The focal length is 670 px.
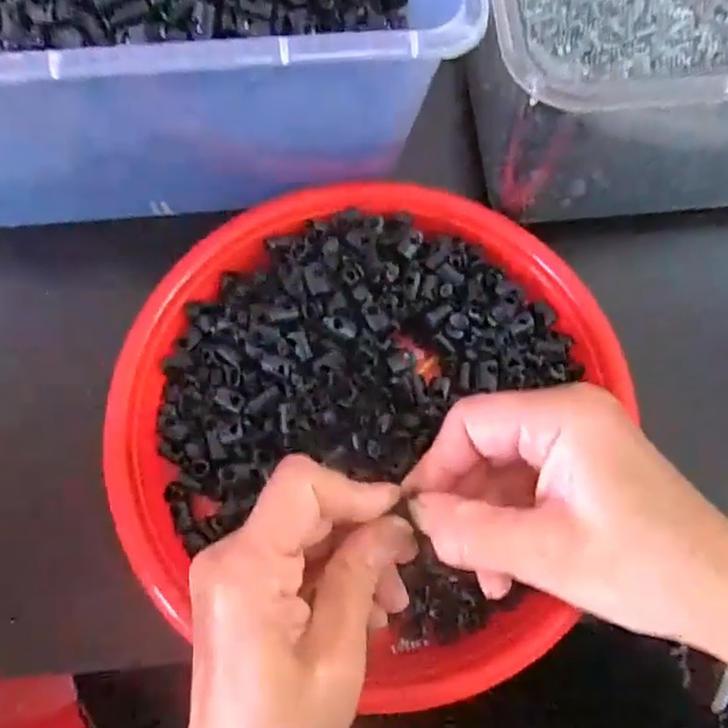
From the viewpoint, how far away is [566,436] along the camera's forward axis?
0.223 m

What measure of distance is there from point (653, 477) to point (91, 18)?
290 mm

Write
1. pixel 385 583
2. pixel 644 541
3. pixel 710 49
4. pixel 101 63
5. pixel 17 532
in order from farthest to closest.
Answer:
pixel 17 532 > pixel 710 49 > pixel 385 583 > pixel 101 63 > pixel 644 541

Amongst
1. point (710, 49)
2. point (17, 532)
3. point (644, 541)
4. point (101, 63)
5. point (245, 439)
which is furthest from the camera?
point (17, 532)

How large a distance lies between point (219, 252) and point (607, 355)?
0.657 ft

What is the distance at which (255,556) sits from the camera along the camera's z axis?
221 millimetres

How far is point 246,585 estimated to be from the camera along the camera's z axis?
0.218m

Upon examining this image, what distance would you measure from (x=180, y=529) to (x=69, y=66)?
7.83 inches

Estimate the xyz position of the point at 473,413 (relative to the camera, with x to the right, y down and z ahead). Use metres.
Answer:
(0.041, 0.018, 0.246)

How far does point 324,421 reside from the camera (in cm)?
30.2

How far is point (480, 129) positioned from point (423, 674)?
0.886ft

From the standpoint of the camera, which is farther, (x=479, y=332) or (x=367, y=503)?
(x=479, y=332)

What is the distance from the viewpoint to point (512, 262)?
1.114 feet

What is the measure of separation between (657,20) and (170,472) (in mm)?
362

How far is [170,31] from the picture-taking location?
283mm

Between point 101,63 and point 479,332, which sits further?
point 479,332

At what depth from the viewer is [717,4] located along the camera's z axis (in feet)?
1.259

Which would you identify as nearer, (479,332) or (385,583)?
(385,583)

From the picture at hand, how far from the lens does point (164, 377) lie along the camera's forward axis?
0.332m

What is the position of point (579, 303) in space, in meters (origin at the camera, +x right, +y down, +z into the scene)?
(0.107, -0.030, 0.329)

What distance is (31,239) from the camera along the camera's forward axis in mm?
665

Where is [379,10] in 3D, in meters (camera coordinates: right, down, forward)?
(0.007, -0.166, 0.314)

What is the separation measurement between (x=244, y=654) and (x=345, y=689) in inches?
1.48
